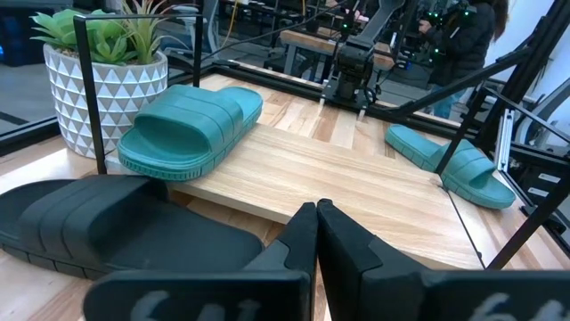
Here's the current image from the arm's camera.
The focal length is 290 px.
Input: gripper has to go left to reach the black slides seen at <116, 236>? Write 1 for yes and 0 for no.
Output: 1
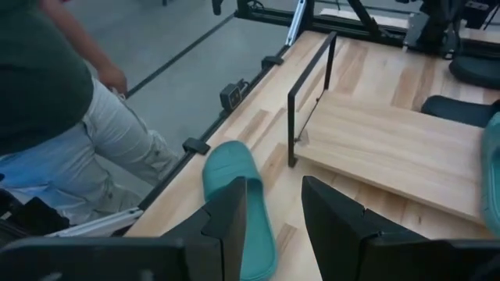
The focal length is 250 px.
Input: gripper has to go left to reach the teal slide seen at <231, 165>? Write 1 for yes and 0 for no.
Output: 1
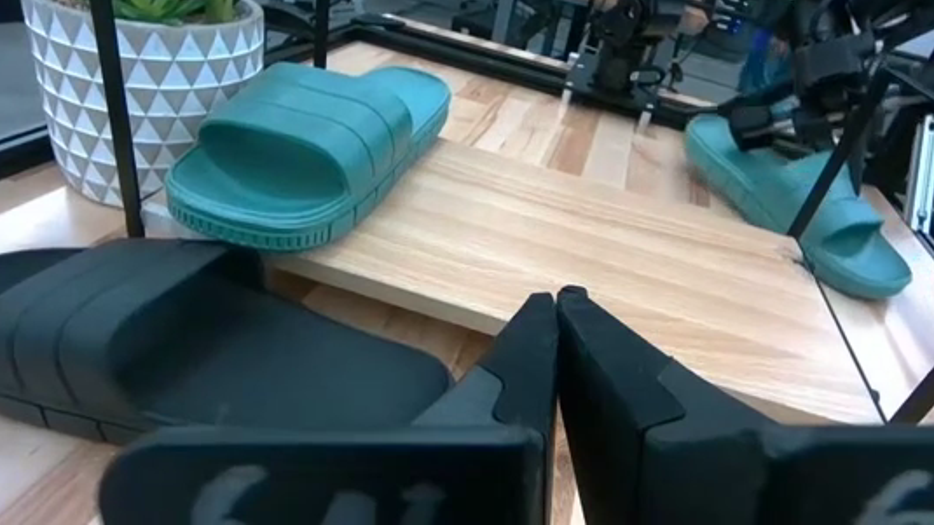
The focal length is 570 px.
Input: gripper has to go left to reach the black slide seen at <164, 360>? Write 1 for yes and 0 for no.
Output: 1
